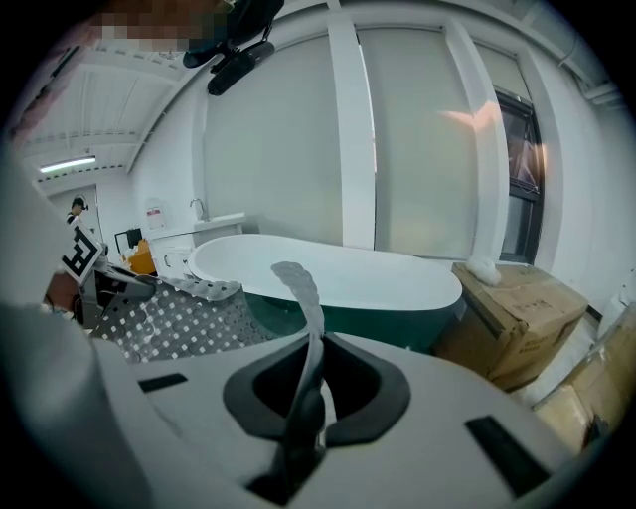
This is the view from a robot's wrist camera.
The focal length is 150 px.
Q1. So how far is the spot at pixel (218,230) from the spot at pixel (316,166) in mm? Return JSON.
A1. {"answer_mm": 882}

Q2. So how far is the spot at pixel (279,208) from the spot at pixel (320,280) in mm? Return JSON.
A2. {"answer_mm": 737}

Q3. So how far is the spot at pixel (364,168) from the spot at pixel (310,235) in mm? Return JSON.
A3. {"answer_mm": 659}

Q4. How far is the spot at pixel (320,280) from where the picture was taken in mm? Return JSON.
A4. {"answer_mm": 999}

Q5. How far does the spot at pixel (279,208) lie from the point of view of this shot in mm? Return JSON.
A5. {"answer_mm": 1262}

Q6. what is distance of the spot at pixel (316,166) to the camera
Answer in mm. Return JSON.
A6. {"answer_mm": 1054}

